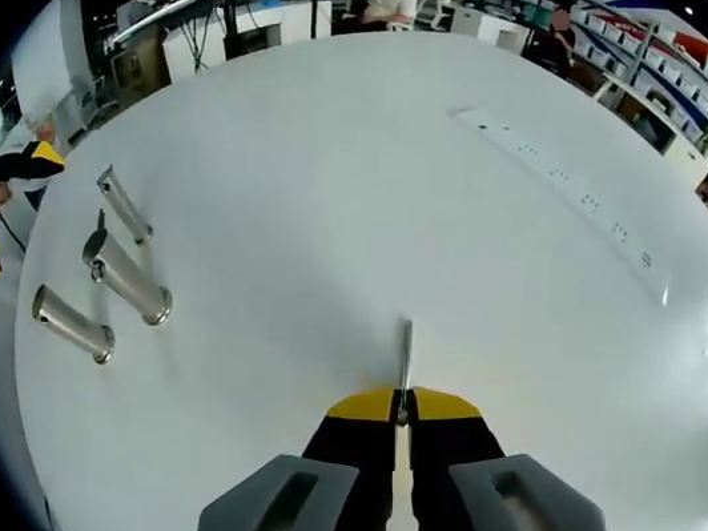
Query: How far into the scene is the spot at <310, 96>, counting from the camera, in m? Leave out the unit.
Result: 0.281
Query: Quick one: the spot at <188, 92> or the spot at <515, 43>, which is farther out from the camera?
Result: spot at <515, 43>
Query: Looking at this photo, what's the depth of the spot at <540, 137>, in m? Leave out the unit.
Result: 0.256
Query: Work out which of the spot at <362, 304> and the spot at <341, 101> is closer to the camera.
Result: spot at <362, 304>
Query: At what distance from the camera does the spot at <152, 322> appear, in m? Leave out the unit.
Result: 0.138
